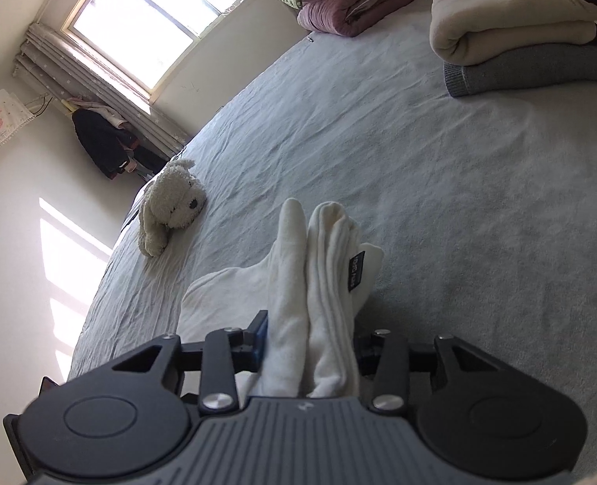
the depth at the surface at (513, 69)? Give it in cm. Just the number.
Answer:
17.5
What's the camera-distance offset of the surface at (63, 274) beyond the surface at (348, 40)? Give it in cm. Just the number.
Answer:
87.8
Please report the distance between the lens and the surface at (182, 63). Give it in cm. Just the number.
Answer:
194.5
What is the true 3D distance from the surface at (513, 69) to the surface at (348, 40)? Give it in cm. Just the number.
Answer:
57.7
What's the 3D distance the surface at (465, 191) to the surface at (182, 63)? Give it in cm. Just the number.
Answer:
252.5
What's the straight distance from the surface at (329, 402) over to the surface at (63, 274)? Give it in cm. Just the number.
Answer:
216.2
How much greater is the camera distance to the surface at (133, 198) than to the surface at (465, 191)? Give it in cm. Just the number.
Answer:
214.6
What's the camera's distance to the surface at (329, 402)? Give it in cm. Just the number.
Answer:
5.7
